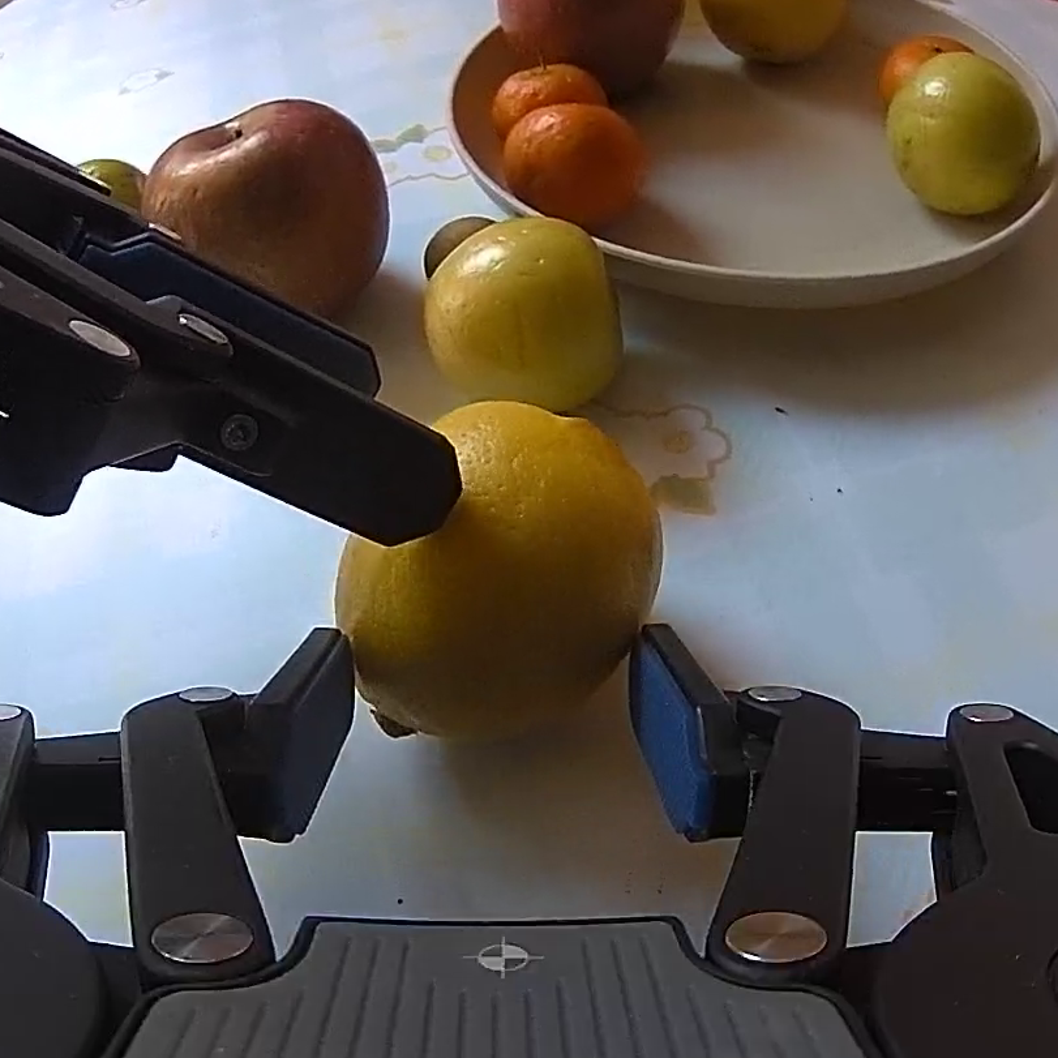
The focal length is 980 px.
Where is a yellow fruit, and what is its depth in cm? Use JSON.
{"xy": [482, 628], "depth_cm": 13.5}
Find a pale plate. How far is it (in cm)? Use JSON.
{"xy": [779, 197], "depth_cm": 28.0}
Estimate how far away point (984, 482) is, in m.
0.208
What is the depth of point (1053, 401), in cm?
22.1
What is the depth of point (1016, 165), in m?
0.236
